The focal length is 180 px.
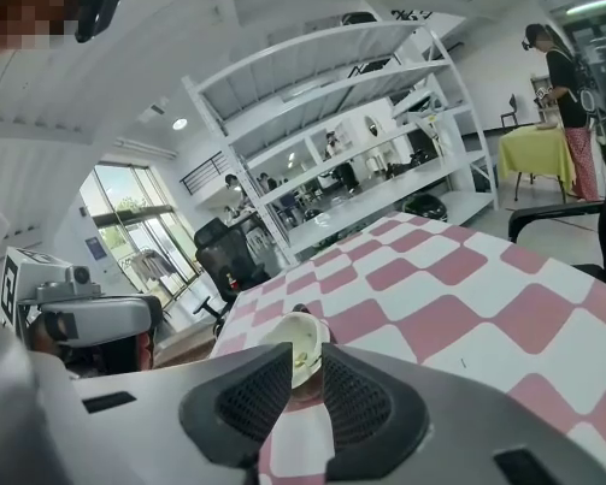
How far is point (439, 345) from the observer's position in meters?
0.15

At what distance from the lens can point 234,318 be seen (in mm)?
459

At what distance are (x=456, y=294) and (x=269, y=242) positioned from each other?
13.208ft

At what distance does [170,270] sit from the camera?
385.5 cm

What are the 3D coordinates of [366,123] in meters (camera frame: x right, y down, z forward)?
(1.594, -3.047, 4.072)

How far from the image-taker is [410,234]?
1.241 feet

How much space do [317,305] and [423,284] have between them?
189 mm

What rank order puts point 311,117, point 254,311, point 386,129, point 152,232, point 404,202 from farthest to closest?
1. point 152,232
2. point 386,129
3. point 404,202
4. point 311,117
5. point 254,311

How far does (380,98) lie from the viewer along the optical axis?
1498 millimetres

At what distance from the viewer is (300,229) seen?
60.71 inches

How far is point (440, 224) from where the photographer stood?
34.2 centimetres

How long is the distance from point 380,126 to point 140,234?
651.9 centimetres

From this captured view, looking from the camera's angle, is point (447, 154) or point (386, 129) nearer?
point (447, 154)

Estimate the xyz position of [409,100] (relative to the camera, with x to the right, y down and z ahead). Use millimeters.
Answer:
(770, -1065, 1051)

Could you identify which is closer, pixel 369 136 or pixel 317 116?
pixel 317 116

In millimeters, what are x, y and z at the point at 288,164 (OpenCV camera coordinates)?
(-579, -3136, 7025)

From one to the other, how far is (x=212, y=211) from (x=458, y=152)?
7240 millimetres

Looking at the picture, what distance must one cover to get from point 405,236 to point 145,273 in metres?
4.64

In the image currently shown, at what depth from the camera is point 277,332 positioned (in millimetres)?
217

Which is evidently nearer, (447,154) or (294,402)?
(294,402)

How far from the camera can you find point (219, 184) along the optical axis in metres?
6.39

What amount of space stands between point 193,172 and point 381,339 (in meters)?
7.84

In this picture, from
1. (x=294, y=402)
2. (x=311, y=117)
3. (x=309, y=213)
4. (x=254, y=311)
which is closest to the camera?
(x=294, y=402)
